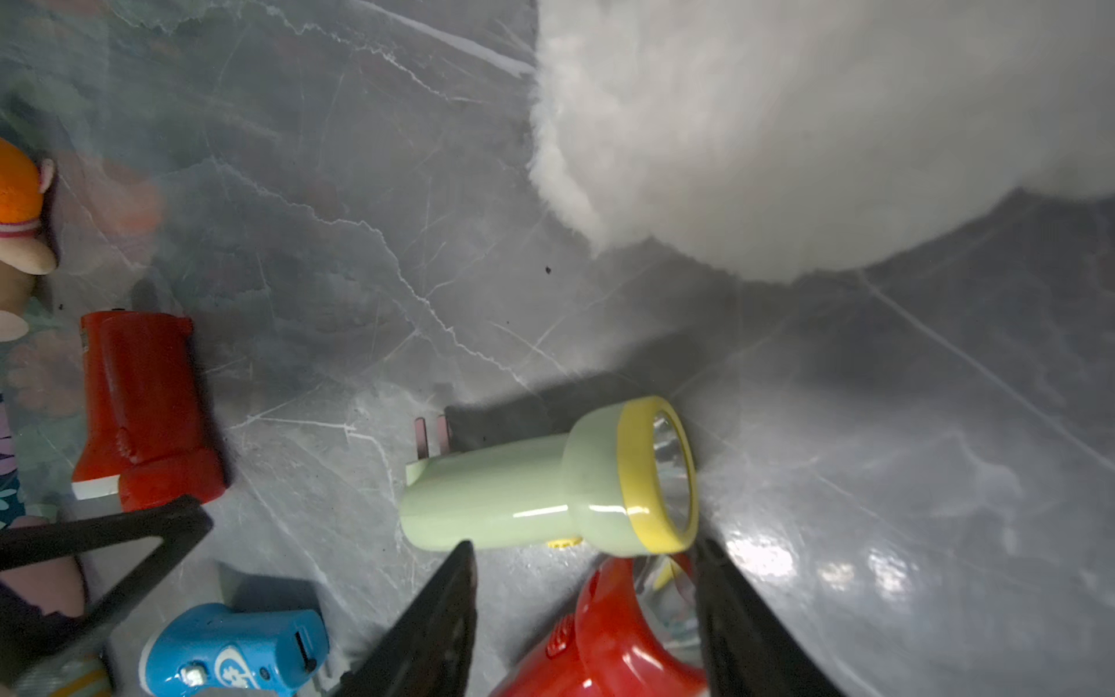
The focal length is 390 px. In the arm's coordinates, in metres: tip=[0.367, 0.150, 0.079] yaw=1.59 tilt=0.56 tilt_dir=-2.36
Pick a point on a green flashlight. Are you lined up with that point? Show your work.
Green flashlight: pixel (601, 482)
Spot straight below the gripper: (606, 519)
Offset right in the picture ≈ -0.002 m
Offset up in the picture ≈ 0.009 m
Picture right, in the arm's axes = (cos(yaw), sin(yaw)) = (cos(1.59), sin(1.59)) = (-0.019, 1.000)
Picture up, in the arm's axes = (-sin(yaw), cos(yaw)) = (-1.000, -0.019)
Move = offset right * picture right + offset up * picture up = -0.002 * (-0.019, 1.000) + 0.009 * (-1.000, -0.019) = (-0.009, -0.002) m
New position = tip + move = (0.367, 0.150) + (-0.009, -0.002) = (0.358, 0.148) m
Distance to move = sqrt((-0.009)^2 + (-0.002)^2) = 0.009 m
Lined up (within 0.02 m)? 0.009 < 0.02, so yes
